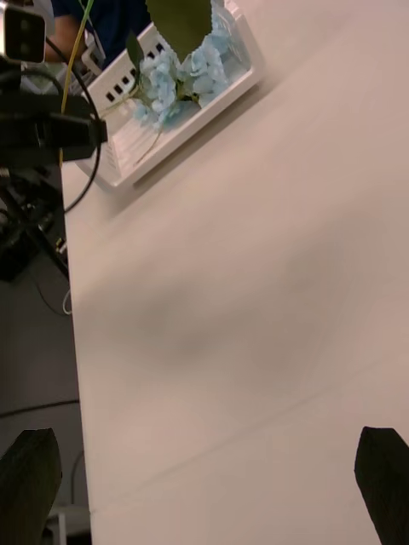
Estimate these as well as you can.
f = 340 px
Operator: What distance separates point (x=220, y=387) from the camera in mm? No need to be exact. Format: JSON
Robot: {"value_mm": 390}
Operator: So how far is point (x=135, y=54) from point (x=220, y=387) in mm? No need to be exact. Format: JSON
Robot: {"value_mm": 634}
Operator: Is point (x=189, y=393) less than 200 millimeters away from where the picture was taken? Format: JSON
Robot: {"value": false}
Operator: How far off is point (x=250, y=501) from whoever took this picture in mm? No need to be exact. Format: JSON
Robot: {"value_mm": 322}
